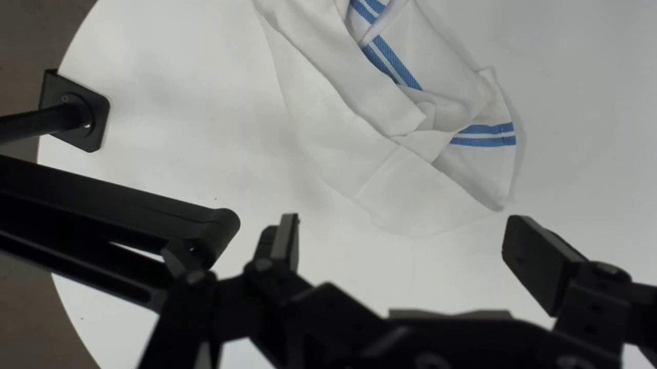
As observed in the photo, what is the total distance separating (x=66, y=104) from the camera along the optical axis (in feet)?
1.510

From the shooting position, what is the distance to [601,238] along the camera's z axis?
0.427 meters

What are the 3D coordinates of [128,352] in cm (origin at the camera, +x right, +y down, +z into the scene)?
(-32.3, 27.1, 61.0)

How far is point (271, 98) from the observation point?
436mm

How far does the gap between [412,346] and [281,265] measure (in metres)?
0.053

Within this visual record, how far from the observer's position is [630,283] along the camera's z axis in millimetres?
112

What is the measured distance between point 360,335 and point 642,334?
94 millimetres

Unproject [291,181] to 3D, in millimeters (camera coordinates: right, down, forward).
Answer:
(-46, -5, 469)

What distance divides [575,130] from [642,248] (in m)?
0.158

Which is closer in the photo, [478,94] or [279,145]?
[478,94]

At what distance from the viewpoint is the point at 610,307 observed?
9.2 centimetres

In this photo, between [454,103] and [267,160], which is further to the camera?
[267,160]

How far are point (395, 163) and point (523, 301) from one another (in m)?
0.259

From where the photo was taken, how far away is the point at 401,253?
483mm

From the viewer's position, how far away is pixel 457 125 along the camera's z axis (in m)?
0.377

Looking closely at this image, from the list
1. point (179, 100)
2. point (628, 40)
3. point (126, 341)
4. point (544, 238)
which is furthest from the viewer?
point (126, 341)

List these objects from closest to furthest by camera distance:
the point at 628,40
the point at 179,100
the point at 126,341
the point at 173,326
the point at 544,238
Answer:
the point at 173,326, the point at 544,238, the point at 628,40, the point at 179,100, the point at 126,341

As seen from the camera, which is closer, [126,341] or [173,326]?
[173,326]

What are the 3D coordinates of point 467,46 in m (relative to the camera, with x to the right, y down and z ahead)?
(0.143, -0.143, 0.387)

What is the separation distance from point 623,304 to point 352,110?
28.0 cm

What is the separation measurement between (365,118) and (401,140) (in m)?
0.041

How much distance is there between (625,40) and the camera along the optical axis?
36.4cm

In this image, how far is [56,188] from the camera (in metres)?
0.280
